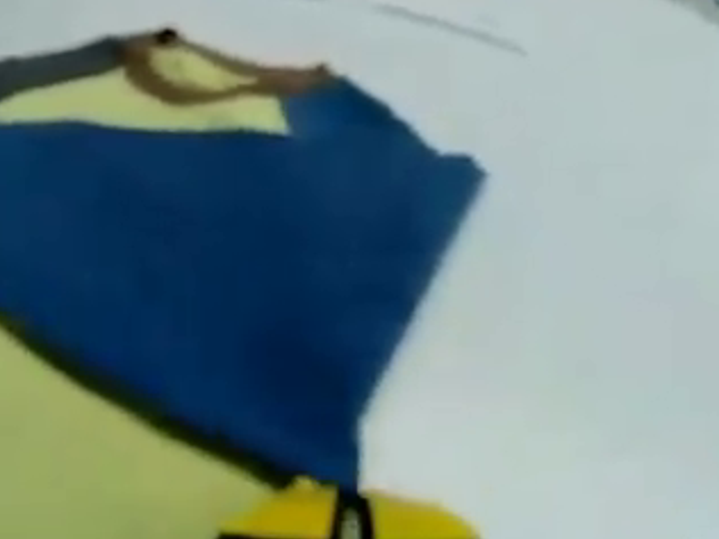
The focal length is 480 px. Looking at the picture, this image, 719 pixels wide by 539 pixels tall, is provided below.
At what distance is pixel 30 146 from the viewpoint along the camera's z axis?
0.193 metres

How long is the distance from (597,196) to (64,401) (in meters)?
0.245

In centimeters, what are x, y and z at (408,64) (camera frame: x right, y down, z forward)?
(3.2, -13.1, 28.5)

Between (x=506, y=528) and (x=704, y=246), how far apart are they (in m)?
0.187

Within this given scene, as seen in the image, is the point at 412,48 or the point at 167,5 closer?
the point at 412,48

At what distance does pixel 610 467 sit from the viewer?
5.18 inches

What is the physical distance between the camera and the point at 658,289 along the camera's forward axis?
0.601 ft

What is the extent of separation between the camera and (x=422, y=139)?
0.224 meters

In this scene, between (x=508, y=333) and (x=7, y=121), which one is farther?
(x=7, y=121)

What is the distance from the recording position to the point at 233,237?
0.169 meters

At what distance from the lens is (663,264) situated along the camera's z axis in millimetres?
194

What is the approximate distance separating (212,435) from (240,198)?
0.093 meters

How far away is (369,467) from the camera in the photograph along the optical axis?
0.128m

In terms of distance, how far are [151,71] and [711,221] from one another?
33.9 centimetres

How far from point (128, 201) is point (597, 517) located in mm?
204

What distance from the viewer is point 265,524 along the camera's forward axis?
88mm

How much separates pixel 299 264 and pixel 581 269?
11.6 centimetres

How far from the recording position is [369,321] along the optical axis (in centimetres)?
15.2

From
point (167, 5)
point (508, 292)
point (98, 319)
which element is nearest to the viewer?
point (98, 319)

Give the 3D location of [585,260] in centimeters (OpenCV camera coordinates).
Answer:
(9.7, -0.4, 19.0)

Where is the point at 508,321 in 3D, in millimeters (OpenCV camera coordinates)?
(54, 19, 166)

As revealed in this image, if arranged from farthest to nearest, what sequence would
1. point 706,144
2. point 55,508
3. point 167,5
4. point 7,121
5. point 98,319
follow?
point 167,5 > point 706,144 > point 7,121 > point 98,319 > point 55,508

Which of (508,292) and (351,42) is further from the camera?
(351,42)
